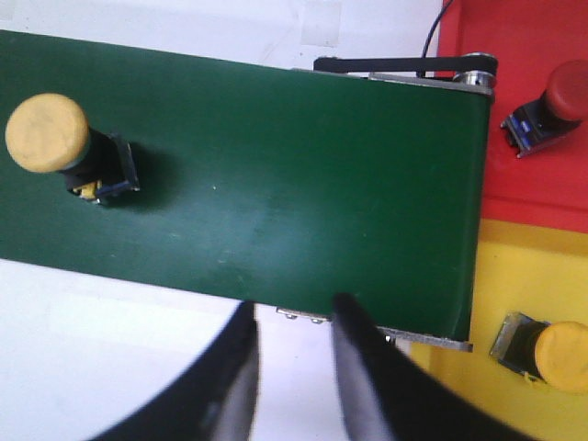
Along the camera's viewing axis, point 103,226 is 277 mm out.
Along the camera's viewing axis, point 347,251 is 267 mm out.
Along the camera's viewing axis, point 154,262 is 272 mm out.
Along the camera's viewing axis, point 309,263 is 267 mm out.
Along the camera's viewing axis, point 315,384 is 320 mm out.
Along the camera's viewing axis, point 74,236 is 277 mm out.
